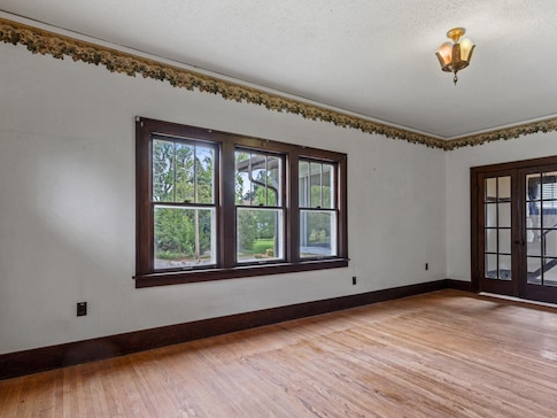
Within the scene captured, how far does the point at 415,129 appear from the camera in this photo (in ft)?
19.6

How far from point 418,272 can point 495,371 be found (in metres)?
3.25

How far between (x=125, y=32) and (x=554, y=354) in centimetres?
488

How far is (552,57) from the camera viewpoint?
3305 millimetres

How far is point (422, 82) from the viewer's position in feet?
13.2

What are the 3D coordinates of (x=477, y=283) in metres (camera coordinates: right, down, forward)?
(3.51, 1.31, 5.87)

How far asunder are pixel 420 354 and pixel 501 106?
3.67m

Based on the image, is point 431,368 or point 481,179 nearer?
point 431,368

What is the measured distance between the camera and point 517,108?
480 cm

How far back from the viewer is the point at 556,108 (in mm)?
4747

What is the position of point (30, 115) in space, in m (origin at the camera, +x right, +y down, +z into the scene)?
(-2.02, -0.76, 3.07)

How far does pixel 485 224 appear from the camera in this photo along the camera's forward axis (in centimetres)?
584

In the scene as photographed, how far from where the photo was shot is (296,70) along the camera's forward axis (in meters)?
3.83

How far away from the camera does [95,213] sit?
3259 mm

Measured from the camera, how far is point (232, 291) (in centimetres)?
398

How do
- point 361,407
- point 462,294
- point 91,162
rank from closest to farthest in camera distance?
point 361,407 → point 91,162 → point 462,294

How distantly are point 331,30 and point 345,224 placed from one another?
2665mm

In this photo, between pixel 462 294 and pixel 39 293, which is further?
pixel 462 294

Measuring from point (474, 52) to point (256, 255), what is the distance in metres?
3.15

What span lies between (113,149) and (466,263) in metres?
5.82

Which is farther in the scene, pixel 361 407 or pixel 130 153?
pixel 130 153

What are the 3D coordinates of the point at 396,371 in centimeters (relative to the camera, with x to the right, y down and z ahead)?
(99, 136, 281)

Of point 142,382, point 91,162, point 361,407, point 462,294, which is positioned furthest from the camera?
point 462,294
